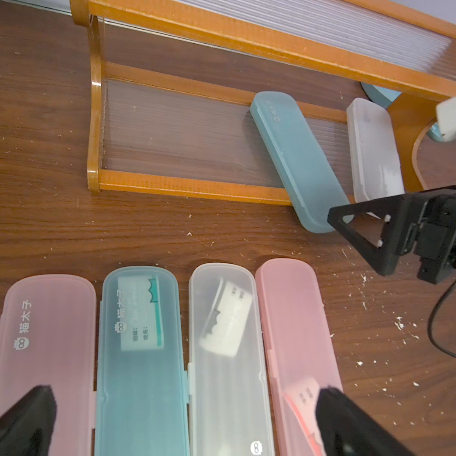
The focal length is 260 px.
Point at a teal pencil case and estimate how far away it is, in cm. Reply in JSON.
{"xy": [141, 374], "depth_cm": 22.4}
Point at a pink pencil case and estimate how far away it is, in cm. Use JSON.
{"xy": [298, 342], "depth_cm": 27.0}
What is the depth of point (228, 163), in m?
0.360
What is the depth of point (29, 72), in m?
0.341
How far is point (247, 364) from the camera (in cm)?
25.2
